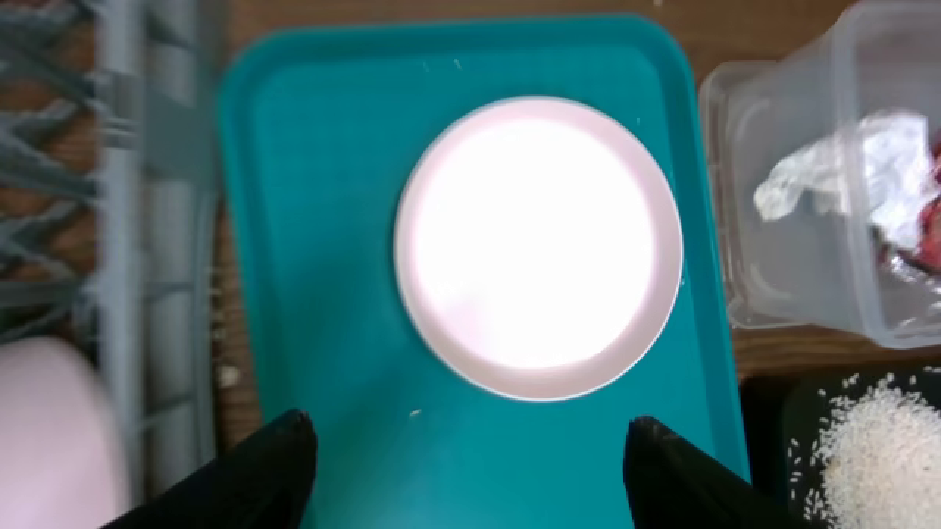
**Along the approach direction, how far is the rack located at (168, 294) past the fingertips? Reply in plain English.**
Moving straight along its axis, the tool tip reaches the level of the rack located at (168, 294) after 12.1 centimeters.

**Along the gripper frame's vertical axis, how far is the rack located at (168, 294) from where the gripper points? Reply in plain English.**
The TCP, moving up or down in the end effector's frame to center on the rack located at (168, 294), needs to go 3.7 centimeters down.

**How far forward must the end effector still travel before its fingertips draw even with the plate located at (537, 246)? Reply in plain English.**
For the fingertips to be even with the plate located at (537, 246), the arm must advance 21.0 centimeters.

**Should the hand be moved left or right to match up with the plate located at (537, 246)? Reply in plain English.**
In this image, the plate located at (537, 246) sits on the gripper's right.

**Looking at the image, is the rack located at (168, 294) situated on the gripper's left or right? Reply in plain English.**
To line up with the rack located at (168, 294), the gripper must shift left.

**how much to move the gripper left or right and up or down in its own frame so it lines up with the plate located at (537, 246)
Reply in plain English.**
The in-plane displacement from the gripper axis to the plate located at (537, 246) amounts to 4.2 centimeters to the right and 5.1 centimeters down.

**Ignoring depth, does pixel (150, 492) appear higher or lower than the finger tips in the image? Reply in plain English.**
Pixel (150, 492) is lower in the image.

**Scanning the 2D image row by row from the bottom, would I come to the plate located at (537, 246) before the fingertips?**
No.

